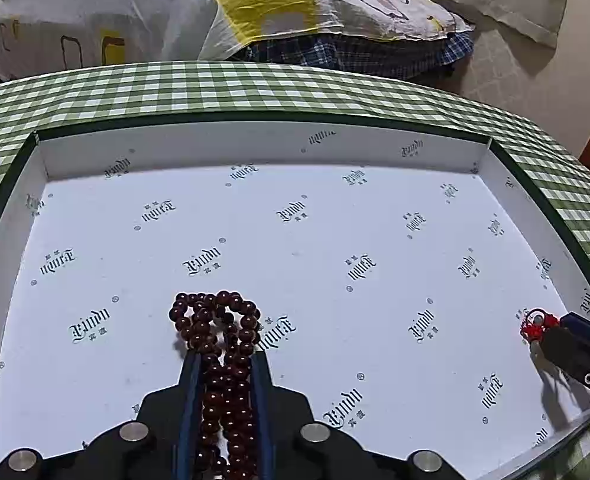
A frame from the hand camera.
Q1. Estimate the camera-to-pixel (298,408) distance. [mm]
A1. Approx. 88 millimetres

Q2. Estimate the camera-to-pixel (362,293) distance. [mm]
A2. Approx. 172 millimetres

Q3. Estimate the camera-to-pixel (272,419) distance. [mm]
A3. Approx. 82 millimetres

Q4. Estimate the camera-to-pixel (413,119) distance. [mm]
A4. Approx. 380 millimetres

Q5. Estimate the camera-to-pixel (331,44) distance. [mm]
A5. Approx. 595 millimetres

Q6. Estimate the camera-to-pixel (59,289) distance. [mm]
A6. Approx. 140 millimetres

